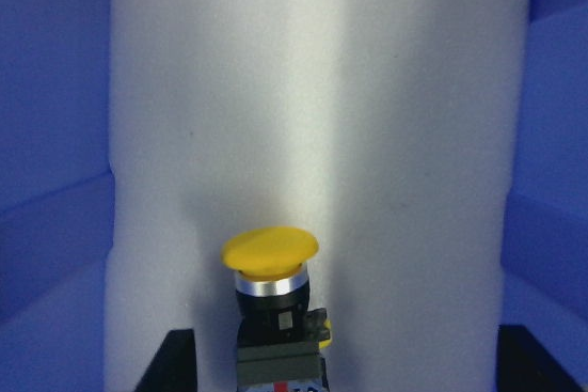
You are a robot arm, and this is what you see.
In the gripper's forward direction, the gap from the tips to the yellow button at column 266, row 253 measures 0.032 metres.
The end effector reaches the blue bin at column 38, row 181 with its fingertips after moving 0.094 metres left, 0.052 metres up and 0.003 metres back.
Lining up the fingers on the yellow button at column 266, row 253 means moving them 0.028 metres left and 0.018 metres up.
